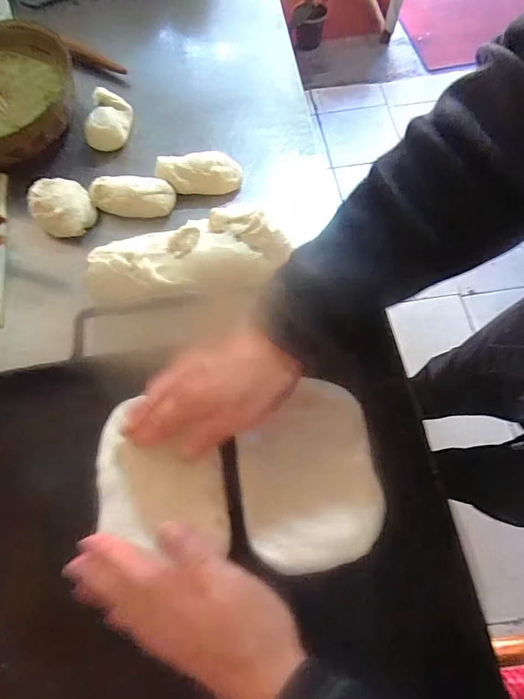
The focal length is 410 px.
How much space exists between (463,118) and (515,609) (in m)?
1.295

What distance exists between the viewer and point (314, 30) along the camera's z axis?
6.042 ft

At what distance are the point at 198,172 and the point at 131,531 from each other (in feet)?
1.437

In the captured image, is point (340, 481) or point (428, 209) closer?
point (428, 209)

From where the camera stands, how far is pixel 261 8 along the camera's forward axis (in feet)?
2.531

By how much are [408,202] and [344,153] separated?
1567mm

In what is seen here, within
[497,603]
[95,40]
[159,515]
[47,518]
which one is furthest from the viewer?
[497,603]

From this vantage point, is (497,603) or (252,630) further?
(497,603)

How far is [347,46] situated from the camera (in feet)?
6.818

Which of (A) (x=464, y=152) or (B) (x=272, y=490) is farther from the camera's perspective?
(B) (x=272, y=490)

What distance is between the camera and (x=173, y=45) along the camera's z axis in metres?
0.818

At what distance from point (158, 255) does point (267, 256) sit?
0.434ft

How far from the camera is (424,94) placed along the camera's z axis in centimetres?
182.8

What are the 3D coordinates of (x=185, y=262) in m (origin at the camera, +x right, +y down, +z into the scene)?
(-0.094, -0.107, 0.492)

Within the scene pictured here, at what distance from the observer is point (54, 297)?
0.640 metres

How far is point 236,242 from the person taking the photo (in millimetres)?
497

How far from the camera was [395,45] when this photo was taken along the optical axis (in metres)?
1.959

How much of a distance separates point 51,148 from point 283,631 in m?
0.696

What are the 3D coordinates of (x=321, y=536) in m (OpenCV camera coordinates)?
(0.048, 0.153, 0.353)

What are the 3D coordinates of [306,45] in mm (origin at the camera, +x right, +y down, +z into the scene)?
(207, -1437, 1868)

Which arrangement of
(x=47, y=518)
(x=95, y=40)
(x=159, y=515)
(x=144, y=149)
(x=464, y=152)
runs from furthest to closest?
(x=95, y=40)
(x=144, y=149)
(x=47, y=518)
(x=159, y=515)
(x=464, y=152)

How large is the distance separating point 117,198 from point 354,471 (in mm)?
435

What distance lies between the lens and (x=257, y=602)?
0.276 meters
